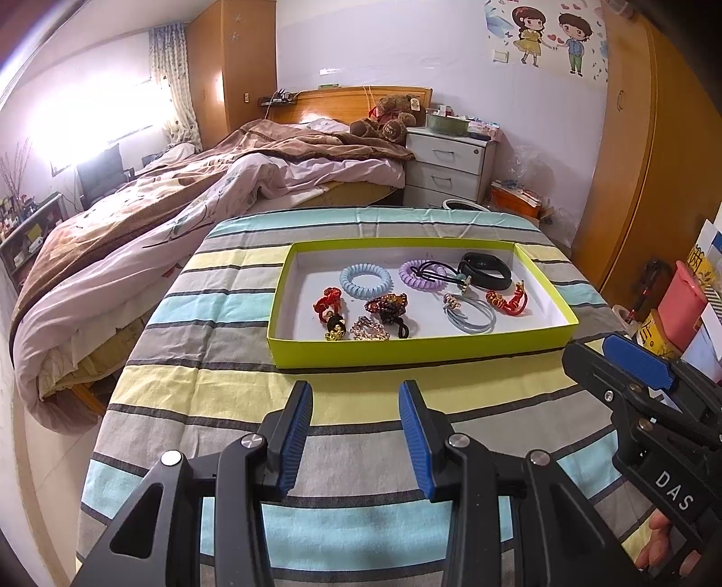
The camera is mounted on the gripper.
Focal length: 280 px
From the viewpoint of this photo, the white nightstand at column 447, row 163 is one hundred ten centimetres away.
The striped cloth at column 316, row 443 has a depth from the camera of seventeen centimetres.
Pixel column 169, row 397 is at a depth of eighteen centimetres.
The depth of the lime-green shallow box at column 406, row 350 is twenty centimetres.
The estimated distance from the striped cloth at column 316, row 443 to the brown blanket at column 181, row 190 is ninety-four centimetres.
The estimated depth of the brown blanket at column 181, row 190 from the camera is seventy-two centimetres.
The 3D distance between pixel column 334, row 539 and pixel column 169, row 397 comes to sixteen centimetres.
